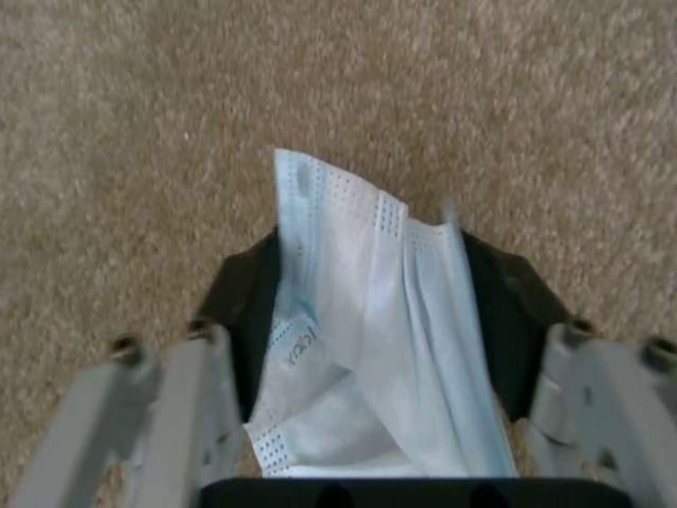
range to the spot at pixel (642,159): 12 centimetres
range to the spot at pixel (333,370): 11 centimetres
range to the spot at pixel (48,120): 14 centimetres
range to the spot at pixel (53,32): 15 centimetres
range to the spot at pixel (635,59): 13 centimetres
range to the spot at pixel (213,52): 14 centimetres
